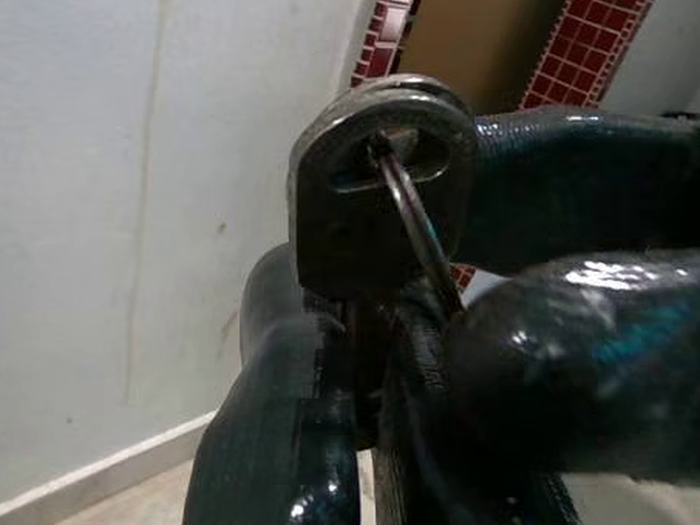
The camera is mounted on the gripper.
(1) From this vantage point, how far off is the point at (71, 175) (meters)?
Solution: 0.631 m
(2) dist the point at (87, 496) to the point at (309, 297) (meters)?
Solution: 0.971 m
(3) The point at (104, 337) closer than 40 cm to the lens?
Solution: no
